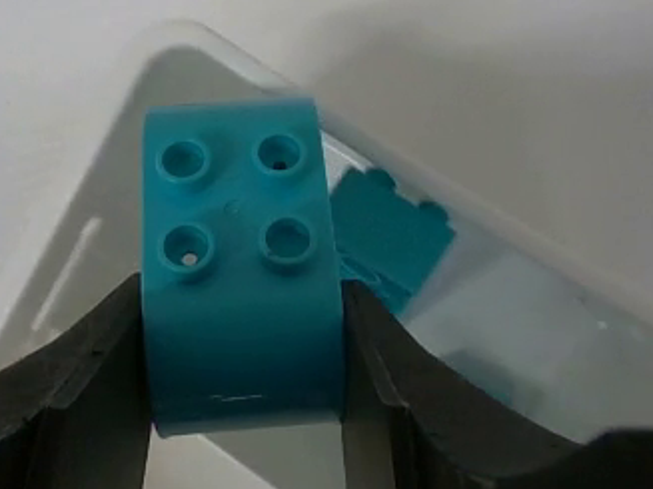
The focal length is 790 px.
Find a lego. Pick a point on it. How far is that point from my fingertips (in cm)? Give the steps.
Where the fingertips would meet: at (248, 296), depth ≈ 14.9 cm
Lego: at (242, 280), depth ≈ 12.7 cm
Forward = object depth - fingertip depth = 12.7 - 14.9 = -2.2 cm
Right of the fingertips ≈ 0.0 cm
Down from the fingertips ≈ -0.5 cm
Distance = sqrt(forward^2 + right^2 + down^2) = sqrt((-2.2)^2 + 0.0^2 + (-0.5)^2) = 2.3 cm
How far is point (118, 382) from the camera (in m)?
0.109
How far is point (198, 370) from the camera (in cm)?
12.4
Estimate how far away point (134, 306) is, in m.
0.128
